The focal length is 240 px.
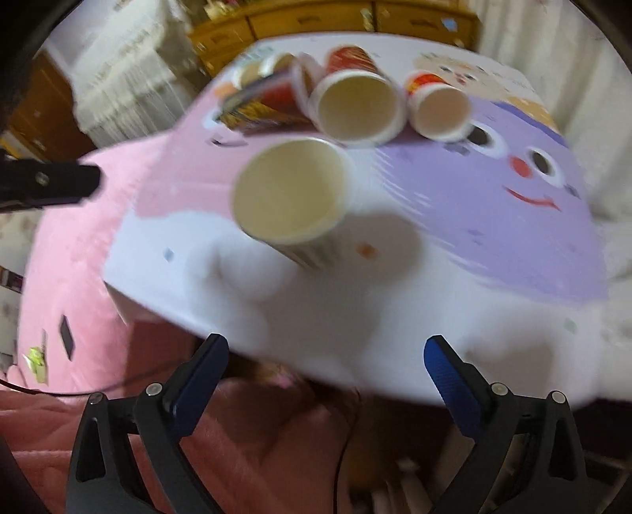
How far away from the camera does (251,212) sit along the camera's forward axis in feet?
0.454

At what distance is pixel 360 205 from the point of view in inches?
8.14

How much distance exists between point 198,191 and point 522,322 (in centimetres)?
35.9

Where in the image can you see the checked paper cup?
(290, 197)

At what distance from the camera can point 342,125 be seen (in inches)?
8.40

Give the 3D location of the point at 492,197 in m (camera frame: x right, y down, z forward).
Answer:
(0.165, -0.074, 0.192)

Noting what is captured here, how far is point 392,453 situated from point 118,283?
92.3cm

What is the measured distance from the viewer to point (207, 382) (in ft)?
0.281

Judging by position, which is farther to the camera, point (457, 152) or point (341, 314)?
point (457, 152)

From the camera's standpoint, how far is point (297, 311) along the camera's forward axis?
189 millimetres

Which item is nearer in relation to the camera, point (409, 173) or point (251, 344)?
point (251, 344)

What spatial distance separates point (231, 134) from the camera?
265 millimetres

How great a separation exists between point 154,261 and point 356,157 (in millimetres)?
247

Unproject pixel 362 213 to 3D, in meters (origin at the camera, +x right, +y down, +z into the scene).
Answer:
(0.031, -0.051, 0.205)

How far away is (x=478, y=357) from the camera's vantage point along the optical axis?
0.157 m

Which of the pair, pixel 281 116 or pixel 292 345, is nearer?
pixel 292 345

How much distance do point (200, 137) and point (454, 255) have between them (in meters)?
0.353

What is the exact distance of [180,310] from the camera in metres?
0.205
